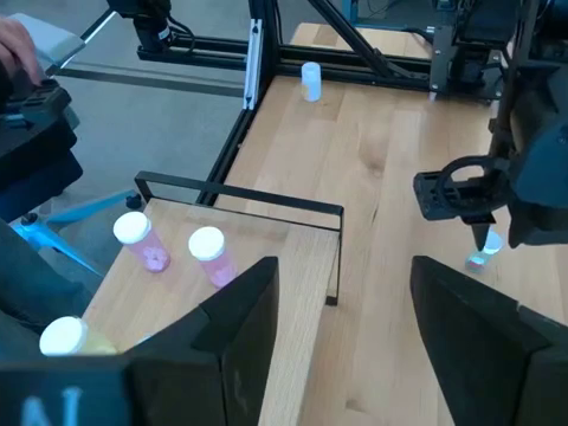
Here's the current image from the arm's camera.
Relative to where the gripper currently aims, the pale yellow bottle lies 170 millimeters left and 112 millimeters down.
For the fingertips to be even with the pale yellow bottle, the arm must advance 106 millimeters.
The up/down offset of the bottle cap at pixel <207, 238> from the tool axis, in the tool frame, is 67 millimeters down.
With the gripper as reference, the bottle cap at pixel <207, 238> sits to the left.
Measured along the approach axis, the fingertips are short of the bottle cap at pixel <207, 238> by 168 millimeters.
